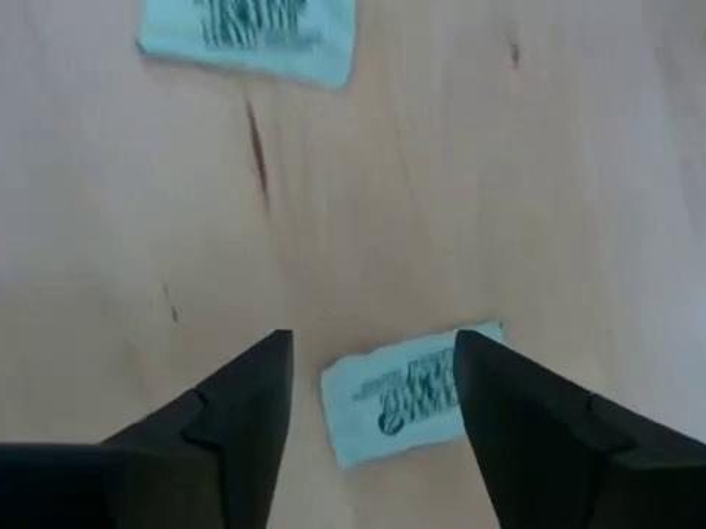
**How far is the spot at pixel x=594, y=304 from me, looking through this camera? Use meters. Use a full sentence.**
Seen from the camera, the spot at pixel x=594, y=304 lies at a depth of 0.170 m.

**Tell me: the spot at pixel x=244, y=357 or the spot at pixel x=652, y=72, which is nearer the camera? Use a full sentence.**
Comparing the spot at pixel x=244, y=357 and the spot at pixel x=652, y=72, the smaller distance from the camera belongs to the spot at pixel x=244, y=357.

**Distance of the spot at pixel x=450, y=348 from camera < 0.069 m? Yes or no?**
no

**How much distance separates the camera from the spot at pixel x=546, y=491? Use meters. Use a full sentence.**
The estimated depth of the spot at pixel x=546, y=491 from the camera is 0.069 m.

**I want to know how far the spot at pixel x=158, y=206 is from the camera. Use meters. Tell me briefly.**
The spot at pixel x=158, y=206 sits 0.136 m from the camera.

**Please determine how far apart the spot at pixel x=450, y=348 and the spot at pixel x=652, y=72 are. Use meters. Use a full sentence.**
The straight-line distance between the spot at pixel x=450, y=348 and the spot at pixel x=652, y=72 is 0.120 m.

**Distance between the spot at pixel x=546, y=491 and the spot at pixel x=244, y=357 please
Use meters. Use a full sentence.**
Between the spot at pixel x=546, y=491 and the spot at pixel x=244, y=357, the distance is 0.052 m.

**Please tell me the depth of the spot at pixel x=77, y=354 as seen from the camera. Use meters. Use a full sentence.**
The spot at pixel x=77, y=354 appears at a camera distance of 0.132 m.

